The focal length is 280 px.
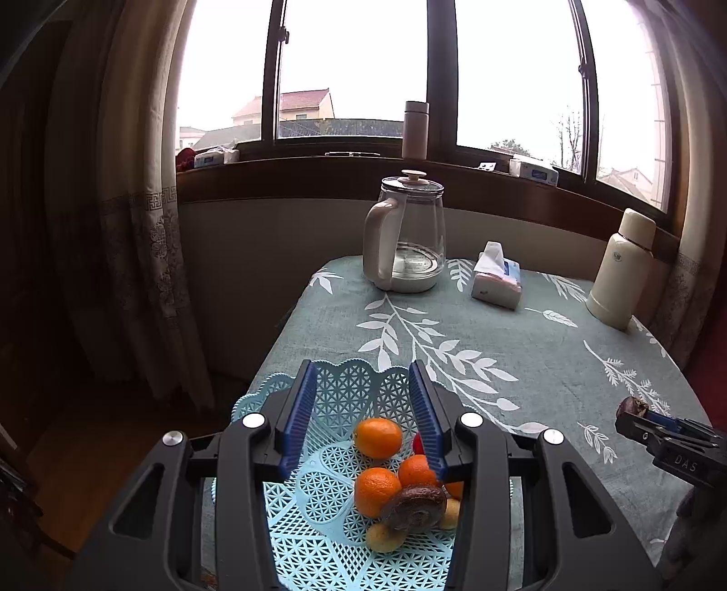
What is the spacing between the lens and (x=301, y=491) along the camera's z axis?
182 millimetres

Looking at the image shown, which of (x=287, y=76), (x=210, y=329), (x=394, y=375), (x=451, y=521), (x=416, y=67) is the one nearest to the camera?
(x=451, y=521)

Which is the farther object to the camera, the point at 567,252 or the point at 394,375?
the point at 567,252

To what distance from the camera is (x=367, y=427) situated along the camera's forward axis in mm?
219

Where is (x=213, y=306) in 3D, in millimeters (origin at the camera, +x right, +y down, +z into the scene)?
(-543, 31, 931)

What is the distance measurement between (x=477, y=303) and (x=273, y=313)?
0.666m

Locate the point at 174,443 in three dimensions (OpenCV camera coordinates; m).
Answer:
(-0.055, 0.042, 0.060)

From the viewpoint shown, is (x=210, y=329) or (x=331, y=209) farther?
(x=210, y=329)

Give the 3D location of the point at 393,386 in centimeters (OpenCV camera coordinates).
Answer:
(3.1, 8.5, 26.1)

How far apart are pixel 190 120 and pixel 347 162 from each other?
0.685m

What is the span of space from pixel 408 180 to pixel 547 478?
462 mm

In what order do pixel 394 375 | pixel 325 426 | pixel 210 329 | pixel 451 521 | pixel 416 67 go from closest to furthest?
pixel 451 521 < pixel 325 426 < pixel 394 375 < pixel 416 67 < pixel 210 329

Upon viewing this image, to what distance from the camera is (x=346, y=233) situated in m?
0.748

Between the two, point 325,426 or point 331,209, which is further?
point 331,209

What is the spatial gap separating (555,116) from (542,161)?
0.201m

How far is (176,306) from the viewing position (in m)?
0.789

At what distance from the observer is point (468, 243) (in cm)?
71.2

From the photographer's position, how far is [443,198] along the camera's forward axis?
0.672 m

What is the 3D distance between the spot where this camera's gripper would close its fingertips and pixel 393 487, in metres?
0.106

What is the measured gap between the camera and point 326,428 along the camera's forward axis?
239 mm

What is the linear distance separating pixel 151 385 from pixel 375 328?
109.8 centimetres

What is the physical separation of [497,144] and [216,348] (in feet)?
4.189

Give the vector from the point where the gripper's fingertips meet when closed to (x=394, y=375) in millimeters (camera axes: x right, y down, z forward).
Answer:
(33, 40, 133)

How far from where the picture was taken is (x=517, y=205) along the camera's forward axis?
2.104 feet

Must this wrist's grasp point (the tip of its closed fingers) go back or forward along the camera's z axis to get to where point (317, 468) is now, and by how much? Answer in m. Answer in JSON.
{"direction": "forward", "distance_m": 0.075}

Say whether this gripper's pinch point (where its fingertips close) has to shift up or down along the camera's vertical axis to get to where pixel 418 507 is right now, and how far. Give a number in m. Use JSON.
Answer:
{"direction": "down", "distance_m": 0.094}

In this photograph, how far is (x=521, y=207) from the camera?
0.642m
